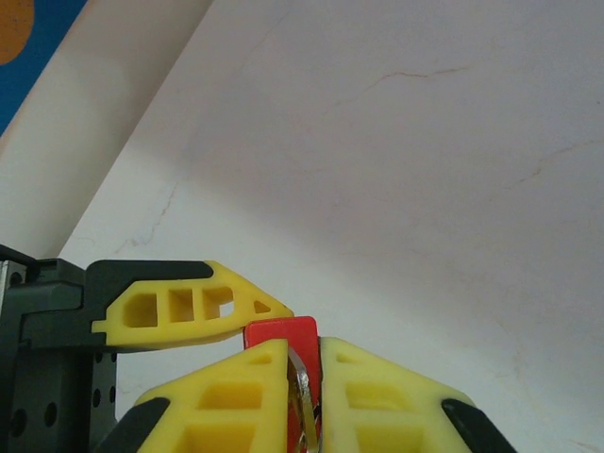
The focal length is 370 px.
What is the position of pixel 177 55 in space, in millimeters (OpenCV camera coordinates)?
(-211, -295, 635)

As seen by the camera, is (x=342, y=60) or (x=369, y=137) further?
(x=342, y=60)

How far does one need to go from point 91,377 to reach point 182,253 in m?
0.268

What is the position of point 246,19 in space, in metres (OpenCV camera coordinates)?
(-0.075, -0.290, 0.514)

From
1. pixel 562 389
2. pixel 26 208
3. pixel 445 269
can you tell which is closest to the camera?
pixel 562 389

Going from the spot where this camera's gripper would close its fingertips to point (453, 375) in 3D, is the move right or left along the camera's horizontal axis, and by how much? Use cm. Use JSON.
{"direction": "right", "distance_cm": 8.8}

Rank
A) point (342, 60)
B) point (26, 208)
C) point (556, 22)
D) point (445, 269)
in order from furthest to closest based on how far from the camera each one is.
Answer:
1. point (26, 208)
2. point (342, 60)
3. point (556, 22)
4. point (445, 269)

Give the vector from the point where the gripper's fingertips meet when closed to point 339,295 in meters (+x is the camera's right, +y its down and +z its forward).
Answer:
(0.028, 0.018, 0.182)

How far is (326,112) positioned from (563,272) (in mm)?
237

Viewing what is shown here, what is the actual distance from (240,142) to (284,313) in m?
0.314

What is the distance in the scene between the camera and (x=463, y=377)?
0.696ft

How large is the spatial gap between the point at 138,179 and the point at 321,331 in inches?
14.52

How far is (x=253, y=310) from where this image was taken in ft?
0.424

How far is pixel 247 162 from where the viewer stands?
0.394 metres

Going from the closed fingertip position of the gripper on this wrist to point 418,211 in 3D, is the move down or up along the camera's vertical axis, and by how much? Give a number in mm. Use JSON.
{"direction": "up", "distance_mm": 44}

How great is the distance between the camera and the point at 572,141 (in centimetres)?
22.7

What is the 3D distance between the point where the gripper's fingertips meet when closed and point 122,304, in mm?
59

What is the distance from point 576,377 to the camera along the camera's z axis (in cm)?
18.5

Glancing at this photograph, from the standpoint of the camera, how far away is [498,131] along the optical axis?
25.5 cm

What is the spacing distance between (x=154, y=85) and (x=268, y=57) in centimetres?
27.4

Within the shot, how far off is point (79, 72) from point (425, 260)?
1.862ft

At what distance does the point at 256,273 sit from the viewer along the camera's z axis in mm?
330

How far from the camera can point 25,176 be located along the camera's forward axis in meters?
0.545

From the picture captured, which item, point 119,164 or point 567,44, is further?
point 119,164

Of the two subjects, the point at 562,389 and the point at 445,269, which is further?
the point at 445,269

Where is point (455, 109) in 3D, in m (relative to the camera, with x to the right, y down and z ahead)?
(0.118, -0.089, 0.281)

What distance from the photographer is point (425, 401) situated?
0.206ft
